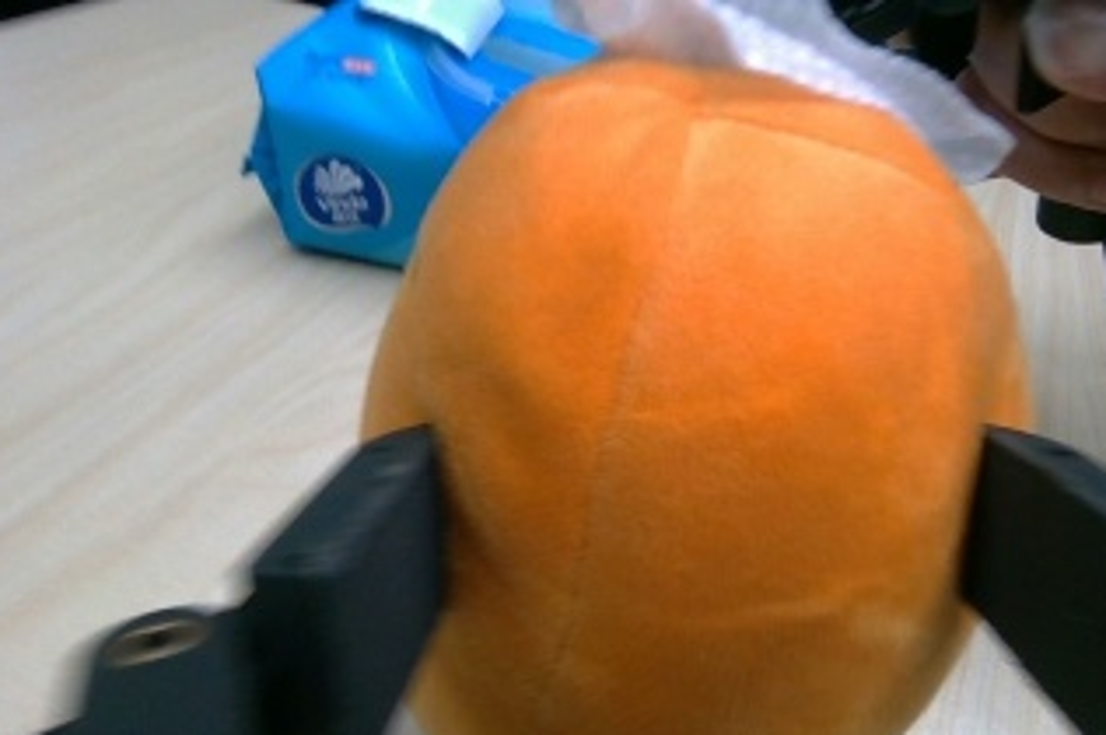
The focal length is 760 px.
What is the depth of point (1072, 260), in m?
0.351
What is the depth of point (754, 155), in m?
0.082
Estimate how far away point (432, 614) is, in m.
0.084
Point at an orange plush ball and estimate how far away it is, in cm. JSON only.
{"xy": [687, 435], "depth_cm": 7.7}
